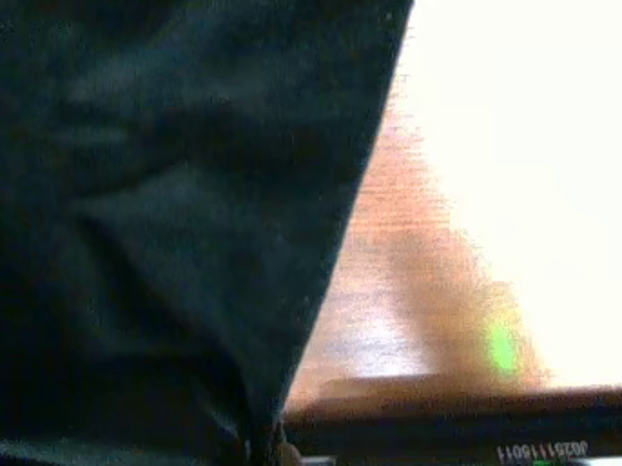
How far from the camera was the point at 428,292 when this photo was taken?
23.0cm

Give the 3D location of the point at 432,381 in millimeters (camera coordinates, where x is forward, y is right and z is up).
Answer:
(284, 57, -71)

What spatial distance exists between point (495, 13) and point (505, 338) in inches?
6.00

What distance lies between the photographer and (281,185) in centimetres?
17.3

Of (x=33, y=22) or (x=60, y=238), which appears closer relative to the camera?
(x=33, y=22)

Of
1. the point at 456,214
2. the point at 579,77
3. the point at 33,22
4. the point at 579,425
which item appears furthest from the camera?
the point at 579,425

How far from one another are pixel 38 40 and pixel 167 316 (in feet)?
0.319

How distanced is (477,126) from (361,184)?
0.037m

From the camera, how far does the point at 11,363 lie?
0.690 ft

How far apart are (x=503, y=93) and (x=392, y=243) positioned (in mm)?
63

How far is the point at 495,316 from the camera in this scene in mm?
246

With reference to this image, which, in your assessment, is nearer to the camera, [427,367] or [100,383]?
[100,383]

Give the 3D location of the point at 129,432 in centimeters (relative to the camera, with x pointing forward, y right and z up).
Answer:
(22.0, -7.0, -7.8)

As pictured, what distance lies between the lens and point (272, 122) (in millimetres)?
161

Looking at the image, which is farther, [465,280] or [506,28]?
[465,280]

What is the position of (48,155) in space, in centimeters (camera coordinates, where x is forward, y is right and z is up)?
(16.3, -7.5, 2.2)

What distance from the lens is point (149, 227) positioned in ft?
0.589

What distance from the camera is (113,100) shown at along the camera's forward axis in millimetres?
153

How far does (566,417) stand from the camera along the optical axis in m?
0.311

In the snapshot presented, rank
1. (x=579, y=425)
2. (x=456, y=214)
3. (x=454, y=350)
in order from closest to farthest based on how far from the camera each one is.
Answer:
1. (x=456, y=214)
2. (x=454, y=350)
3. (x=579, y=425)

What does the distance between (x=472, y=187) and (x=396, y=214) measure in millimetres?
25

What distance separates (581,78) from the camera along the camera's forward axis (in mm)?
165

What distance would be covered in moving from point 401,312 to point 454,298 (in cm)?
2.1
